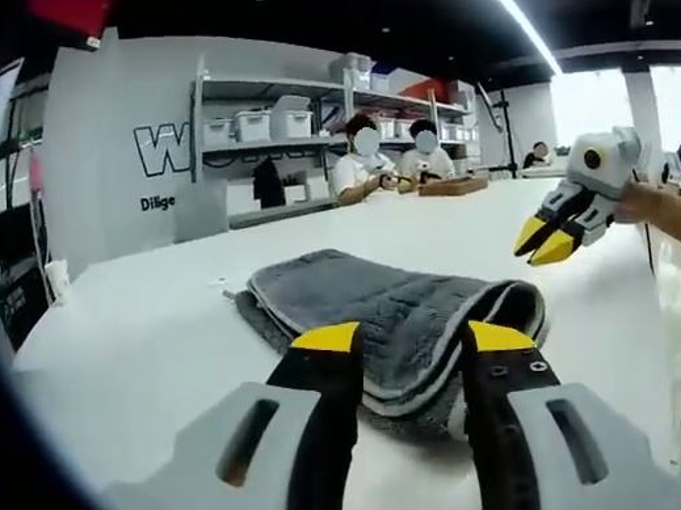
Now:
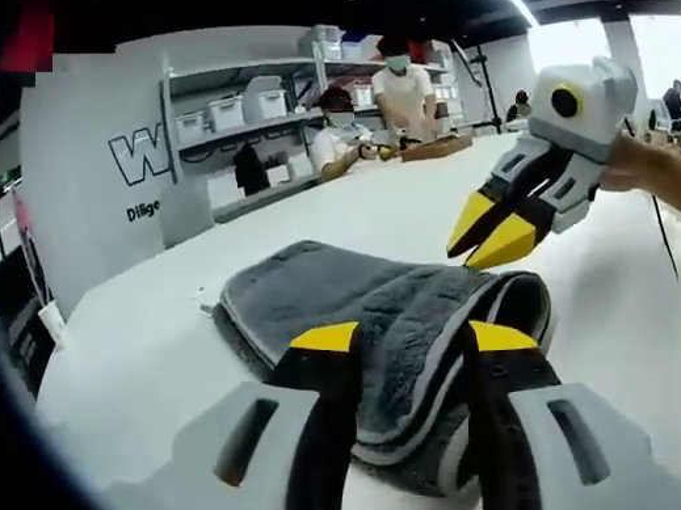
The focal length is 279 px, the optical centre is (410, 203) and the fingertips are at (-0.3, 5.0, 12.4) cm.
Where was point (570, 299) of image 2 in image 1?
[562, 307]
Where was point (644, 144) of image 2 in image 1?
[649, 188]
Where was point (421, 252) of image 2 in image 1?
[436, 268]
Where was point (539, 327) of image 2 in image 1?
[534, 328]
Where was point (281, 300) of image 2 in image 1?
[310, 291]
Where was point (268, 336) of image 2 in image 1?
[298, 316]
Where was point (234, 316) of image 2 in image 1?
[262, 300]
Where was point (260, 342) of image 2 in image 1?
[289, 320]
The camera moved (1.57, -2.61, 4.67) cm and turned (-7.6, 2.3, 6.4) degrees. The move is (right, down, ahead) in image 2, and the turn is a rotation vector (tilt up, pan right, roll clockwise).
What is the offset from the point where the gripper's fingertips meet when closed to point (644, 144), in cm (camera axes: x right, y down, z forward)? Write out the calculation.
Match in image 1: (649, 188)
Lens distortion: too large to triangulate
Estimated depth ~ 17.6 cm
Right of the camera ~ 20.6 cm
Down from the camera ~ -5.1 cm
From the fingertips = (right, down, depth) - fingertips = (20.6, -5.1, 17.6) - (-0.3, 5.0, 12.4) = (20.9, -10.1, 5.2) cm
Between the fingers? no
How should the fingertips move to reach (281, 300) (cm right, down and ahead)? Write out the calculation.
Match in image 1: (310, 291)
Lens distortion: too large to triangulate
Estimated depth ~ 24.5 cm
Right of the camera ~ -12.9 cm
Down from the camera ~ 9.7 cm
From the fingertips = (right, down, depth) - fingertips = (-12.9, 9.7, 24.5) - (-0.3, 5.0, 12.4) = (-12.6, 4.7, 12.1) cm
Between the fingers? no
